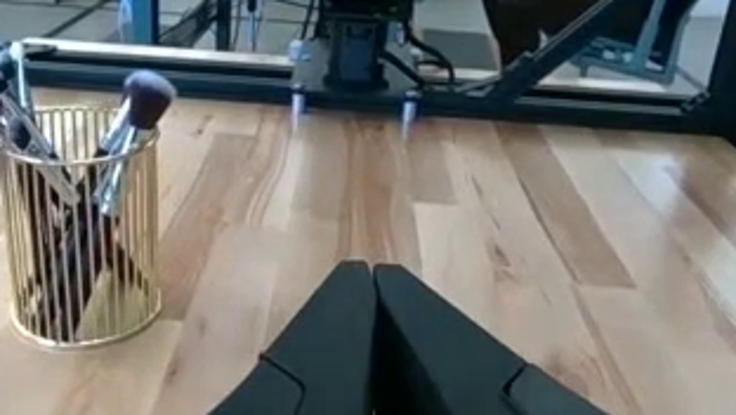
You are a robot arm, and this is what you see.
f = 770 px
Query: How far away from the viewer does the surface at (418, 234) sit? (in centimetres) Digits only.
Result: 52.0
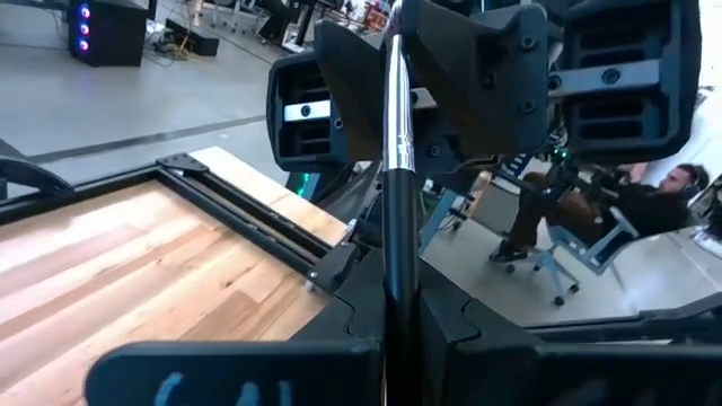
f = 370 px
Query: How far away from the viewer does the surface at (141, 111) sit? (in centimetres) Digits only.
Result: 239.8
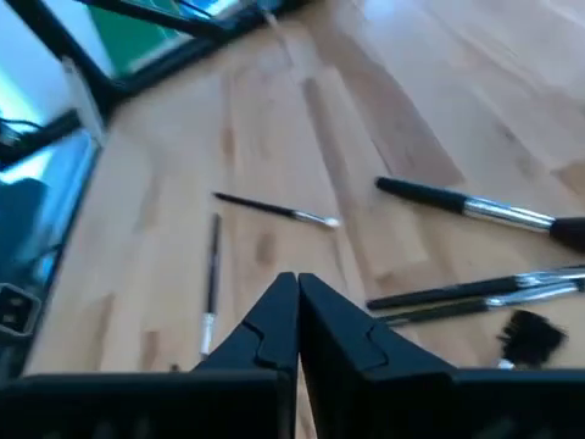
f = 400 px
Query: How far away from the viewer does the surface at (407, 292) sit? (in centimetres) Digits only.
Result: 24.3
